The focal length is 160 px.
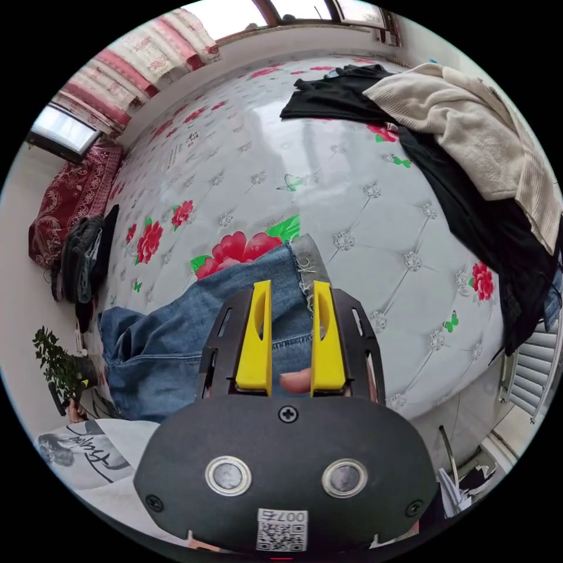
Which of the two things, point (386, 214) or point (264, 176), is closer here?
point (386, 214)

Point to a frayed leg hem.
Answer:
[305, 258]

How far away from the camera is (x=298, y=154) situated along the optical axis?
30.3 centimetres

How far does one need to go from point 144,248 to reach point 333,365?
606mm

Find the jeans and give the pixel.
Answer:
(175, 346)

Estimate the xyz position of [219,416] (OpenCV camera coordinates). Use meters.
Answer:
(-0.022, 0.043, 0.043)

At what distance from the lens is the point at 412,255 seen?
0.732ft

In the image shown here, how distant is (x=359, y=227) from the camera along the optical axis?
251 millimetres

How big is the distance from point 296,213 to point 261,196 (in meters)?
0.09

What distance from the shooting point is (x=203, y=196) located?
360mm

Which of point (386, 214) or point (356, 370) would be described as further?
point (386, 214)

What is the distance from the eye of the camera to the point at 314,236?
0.27m

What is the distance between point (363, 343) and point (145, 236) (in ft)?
2.10

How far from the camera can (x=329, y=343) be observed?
0.07 meters

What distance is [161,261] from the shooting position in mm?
375

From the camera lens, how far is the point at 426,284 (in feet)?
0.70

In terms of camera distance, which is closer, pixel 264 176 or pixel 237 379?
pixel 237 379

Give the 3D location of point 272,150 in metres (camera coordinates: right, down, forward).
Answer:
(-0.026, -0.339, 0.324)

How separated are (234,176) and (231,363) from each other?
422mm
